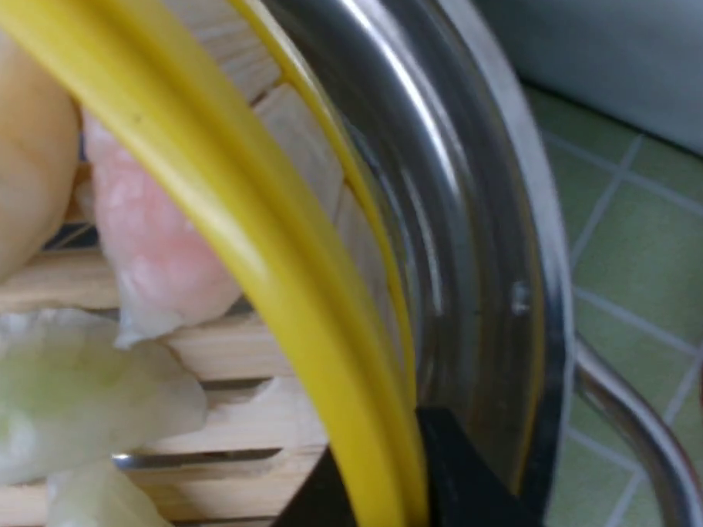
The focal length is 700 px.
### For this image, determine the depth of point [160, 55]. Tell me briefly.
Looks like 6.2 centimeters.

### Of point [158, 465] and point [236, 219], which lies nearer to the camera? Tell me briefly.
I'd say point [236, 219].

### What's the distance between point [377, 470] and point [598, 217]? Tell me briefly.
About 15.8 centimeters.

### Estimate how far from the lens point [578, 466] is. Tell me briefly.
Point [578, 466] sits about 20.4 centimeters away.

### Is it more than 9 centimeters from the camera to point [617, 93]? Return a boolean.
true

